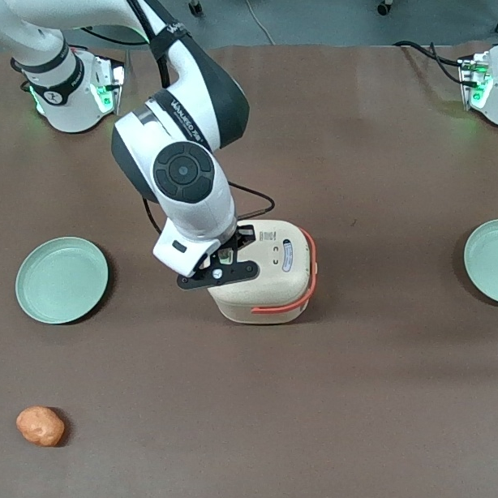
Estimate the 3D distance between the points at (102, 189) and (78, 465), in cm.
60.9
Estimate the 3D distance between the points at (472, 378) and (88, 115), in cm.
104.8
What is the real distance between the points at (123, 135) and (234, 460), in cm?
65.2
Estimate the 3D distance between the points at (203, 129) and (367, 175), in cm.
65.9
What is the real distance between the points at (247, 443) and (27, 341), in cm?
51.0
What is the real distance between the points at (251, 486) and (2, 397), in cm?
53.4
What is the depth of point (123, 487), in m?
1.01
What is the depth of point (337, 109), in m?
1.29
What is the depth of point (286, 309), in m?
0.97
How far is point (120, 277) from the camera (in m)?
1.16
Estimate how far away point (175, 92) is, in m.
0.64
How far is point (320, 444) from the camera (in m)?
1.03
